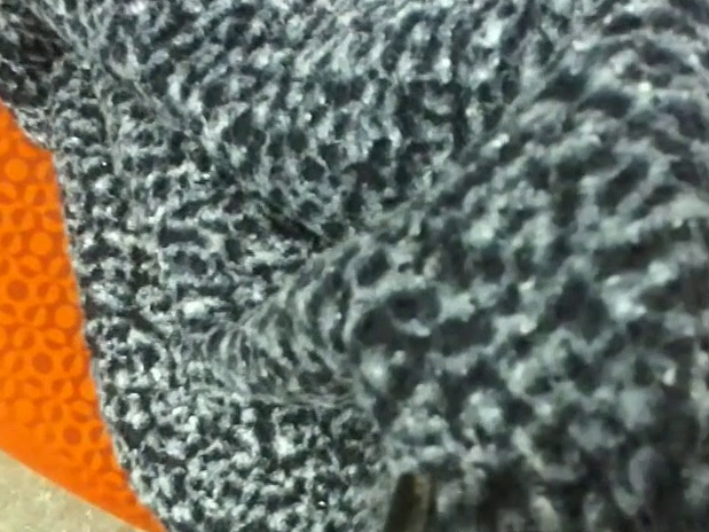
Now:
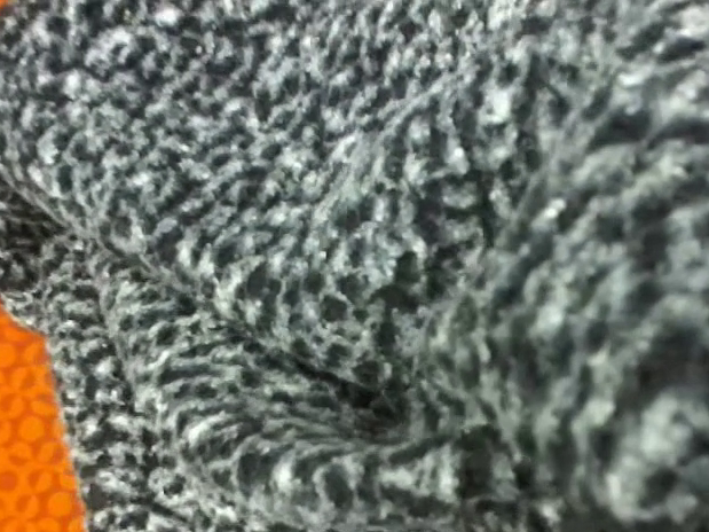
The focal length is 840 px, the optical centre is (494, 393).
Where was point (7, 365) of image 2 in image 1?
[19, 179]
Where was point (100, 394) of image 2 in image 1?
[96, 210]
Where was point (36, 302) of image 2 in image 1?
[46, 118]
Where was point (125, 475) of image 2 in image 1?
[114, 288]
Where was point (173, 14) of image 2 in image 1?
out of view
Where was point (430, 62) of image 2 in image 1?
out of view
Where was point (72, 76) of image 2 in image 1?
out of view
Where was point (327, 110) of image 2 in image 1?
out of view
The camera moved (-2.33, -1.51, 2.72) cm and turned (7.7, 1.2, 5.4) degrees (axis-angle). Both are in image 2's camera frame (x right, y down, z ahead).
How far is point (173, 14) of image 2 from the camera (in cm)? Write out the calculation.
Match in image 1: out of view, so can't triangulate
Estimated depth ≈ 29.6 cm
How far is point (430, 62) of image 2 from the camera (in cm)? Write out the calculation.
Match in image 1: out of view, so can't triangulate
Estimated depth ≈ 24.1 cm
